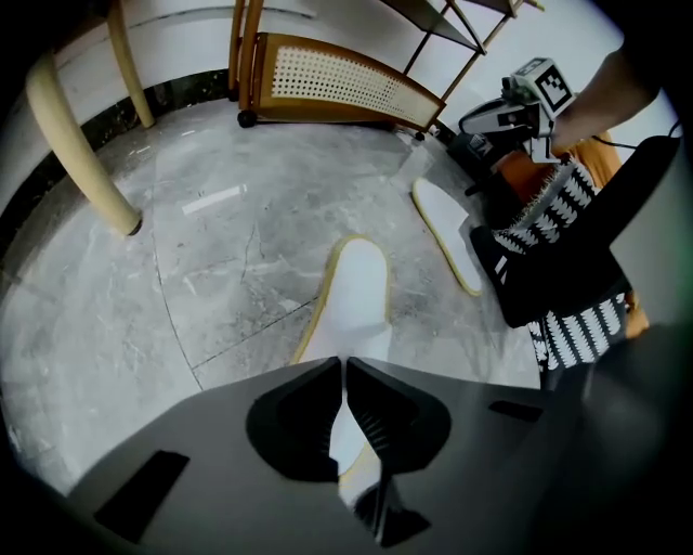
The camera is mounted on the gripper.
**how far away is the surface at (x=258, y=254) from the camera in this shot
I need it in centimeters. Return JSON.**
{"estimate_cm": 17.2}

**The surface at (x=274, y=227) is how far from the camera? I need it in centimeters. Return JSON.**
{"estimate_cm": 19.0}

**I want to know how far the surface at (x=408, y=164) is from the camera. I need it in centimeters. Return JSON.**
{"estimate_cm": 39.0}

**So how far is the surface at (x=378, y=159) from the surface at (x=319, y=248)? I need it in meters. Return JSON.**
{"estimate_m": 0.300}

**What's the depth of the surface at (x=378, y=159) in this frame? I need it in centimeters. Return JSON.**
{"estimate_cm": 33.6}

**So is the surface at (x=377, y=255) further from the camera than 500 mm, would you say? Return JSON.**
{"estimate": false}

